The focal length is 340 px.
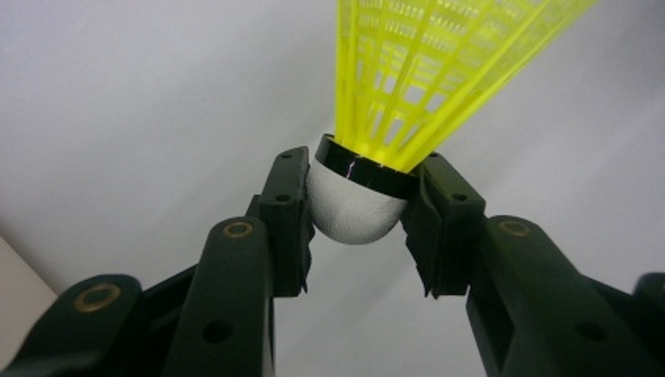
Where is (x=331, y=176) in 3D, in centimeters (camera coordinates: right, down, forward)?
(0.0, -0.3, 9.2)

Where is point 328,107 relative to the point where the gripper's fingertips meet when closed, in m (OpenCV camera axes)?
(-0.007, -0.036, 0.064)

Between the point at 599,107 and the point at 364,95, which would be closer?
the point at 364,95

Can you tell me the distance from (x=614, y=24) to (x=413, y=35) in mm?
176

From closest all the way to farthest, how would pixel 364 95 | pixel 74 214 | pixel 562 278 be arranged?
pixel 562 278 < pixel 364 95 < pixel 74 214

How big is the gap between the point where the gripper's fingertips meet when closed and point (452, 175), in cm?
3.2

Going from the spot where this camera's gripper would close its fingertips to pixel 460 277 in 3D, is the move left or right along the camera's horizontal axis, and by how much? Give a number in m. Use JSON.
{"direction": "right", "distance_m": 0.027}

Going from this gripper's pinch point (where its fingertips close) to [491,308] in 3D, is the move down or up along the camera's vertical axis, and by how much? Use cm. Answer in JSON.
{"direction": "down", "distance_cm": 3.1}

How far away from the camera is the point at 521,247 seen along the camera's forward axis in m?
0.07

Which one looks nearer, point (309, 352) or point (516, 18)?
point (516, 18)

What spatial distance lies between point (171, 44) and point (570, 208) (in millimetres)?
220

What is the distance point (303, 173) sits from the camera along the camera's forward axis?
101mm

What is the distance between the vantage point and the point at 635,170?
17.6 centimetres

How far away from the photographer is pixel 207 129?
17.0 centimetres

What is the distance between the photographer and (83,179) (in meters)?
0.17

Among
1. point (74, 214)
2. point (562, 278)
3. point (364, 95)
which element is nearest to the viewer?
point (562, 278)

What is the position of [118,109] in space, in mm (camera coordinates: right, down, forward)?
(-107, -40, 168)

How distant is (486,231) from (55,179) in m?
0.19

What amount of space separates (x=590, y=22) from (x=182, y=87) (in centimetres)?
21.5

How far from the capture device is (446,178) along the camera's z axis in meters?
0.09

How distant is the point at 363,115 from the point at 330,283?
106 mm

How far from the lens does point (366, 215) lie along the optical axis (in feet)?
0.31

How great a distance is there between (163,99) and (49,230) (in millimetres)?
84

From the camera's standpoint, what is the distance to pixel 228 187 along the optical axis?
0.17m

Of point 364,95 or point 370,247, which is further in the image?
point 370,247

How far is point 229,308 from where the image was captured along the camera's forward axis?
56 millimetres

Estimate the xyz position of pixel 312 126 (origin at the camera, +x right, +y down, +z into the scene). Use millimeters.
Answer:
(-10, -31, 172)
